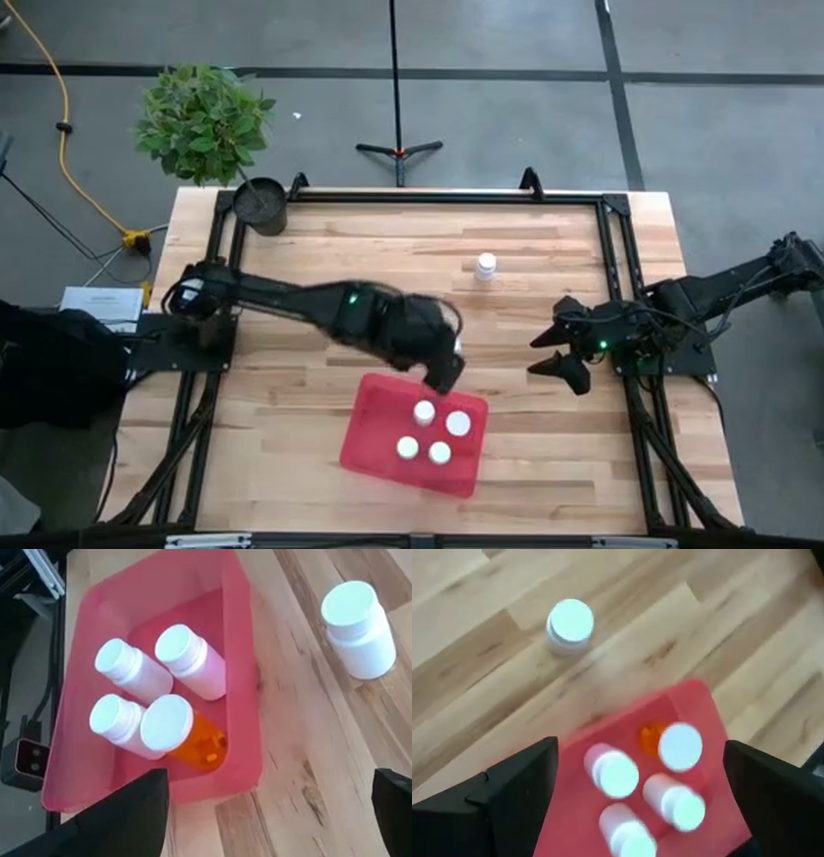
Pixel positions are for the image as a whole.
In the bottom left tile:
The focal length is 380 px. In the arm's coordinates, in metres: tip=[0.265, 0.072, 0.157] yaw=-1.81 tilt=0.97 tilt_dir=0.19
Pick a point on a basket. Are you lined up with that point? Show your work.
Basket: pixel (100, 619)
Where the gripper would land if it went straight down: (397, 855)
Error right in the image ≈ -0.264 m
Error up in the image ≈ 0.269 m
Image right, in the arm's axes = (cos(yaw), sin(yaw)) = (cos(-1.81), sin(-1.81)) = (-0.237, -0.972)
Image up, in the arm's axes = (-sin(yaw), cos(yaw)) = (0.972, -0.237)
Move = error right · image right + error up · image up = -0.264 · (-0.237, -0.972) + 0.269 · (0.972, -0.237) = (0.324, 0.193) m
New position = tip + move = (0.265, 0.072) + (0.324, 0.193) = (0.589, 0.265) m
Length of the move = √(0.324² + 0.193²) = 0.377 m
Lined up (within 0.02 m)? 0.377 ≥ 0.02, so no
